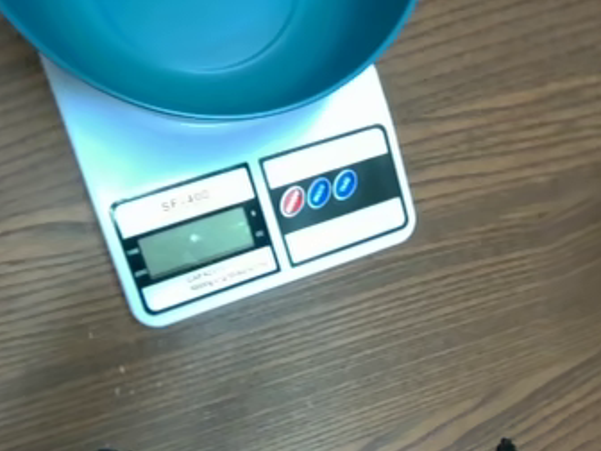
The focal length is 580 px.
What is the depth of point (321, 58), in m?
0.254
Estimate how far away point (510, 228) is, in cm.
34.0
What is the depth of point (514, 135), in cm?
34.1
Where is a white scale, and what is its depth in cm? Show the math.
Pixel: (249, 203)
Opposite edges: (91, 198), (384, 96)
Apparent size = √((384 − 91)² + (198 − 96)²) = 310 px
True size ≈ 15.1 cm
Depth = focal length × true size / apparent size = 580 × 15.1 / 310 = 28.3 cm
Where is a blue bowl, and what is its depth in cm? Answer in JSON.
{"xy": [210, 34], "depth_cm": 26.1}
